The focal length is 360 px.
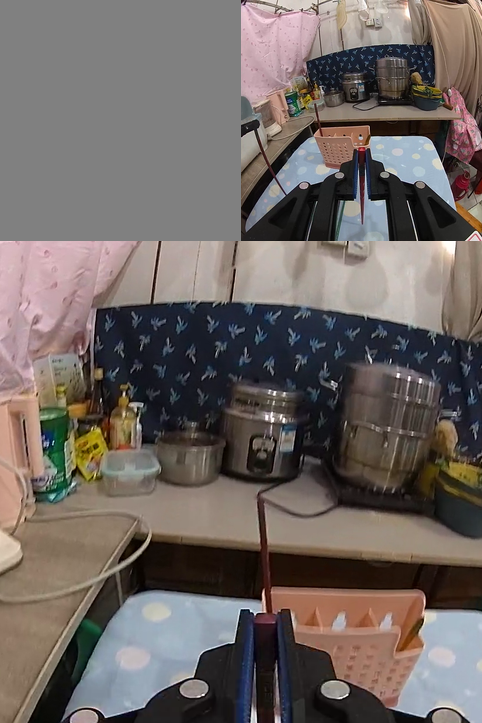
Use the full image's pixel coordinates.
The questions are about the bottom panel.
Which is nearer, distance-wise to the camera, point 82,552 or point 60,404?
point 82,552

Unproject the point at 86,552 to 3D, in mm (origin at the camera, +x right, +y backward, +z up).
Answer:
(-259, -549, -111)

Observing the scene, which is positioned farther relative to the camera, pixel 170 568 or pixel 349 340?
pixel 349 340

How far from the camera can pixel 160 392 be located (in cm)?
122.6

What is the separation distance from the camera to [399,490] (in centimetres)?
89.8

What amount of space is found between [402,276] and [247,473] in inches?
38.53

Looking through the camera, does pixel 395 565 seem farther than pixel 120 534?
Yes

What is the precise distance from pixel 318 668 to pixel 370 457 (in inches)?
33.32

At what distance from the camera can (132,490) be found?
83.3 centimetres

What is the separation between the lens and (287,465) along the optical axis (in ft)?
3.256

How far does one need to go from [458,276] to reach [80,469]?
1472 mm

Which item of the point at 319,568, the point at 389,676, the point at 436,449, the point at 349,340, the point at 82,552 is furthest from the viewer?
the point at 349,340

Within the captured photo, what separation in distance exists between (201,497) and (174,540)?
202 millimetres

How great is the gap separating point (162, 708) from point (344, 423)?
2.980 feet

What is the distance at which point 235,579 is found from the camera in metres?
0.844

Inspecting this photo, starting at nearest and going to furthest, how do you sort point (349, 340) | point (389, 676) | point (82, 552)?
point (389, 676)
point (82, 552)
point (349, 340)

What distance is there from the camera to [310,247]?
3.608 ft

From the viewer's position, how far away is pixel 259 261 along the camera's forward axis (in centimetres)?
112.8

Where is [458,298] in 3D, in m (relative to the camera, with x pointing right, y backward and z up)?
(0.798, -1.054, 0.731)

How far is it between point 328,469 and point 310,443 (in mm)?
235

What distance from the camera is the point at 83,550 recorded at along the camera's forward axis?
0.553 metres

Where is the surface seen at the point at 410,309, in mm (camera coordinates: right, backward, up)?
(628, -1151, 680)

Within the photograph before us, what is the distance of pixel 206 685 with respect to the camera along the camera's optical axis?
0.072 meters
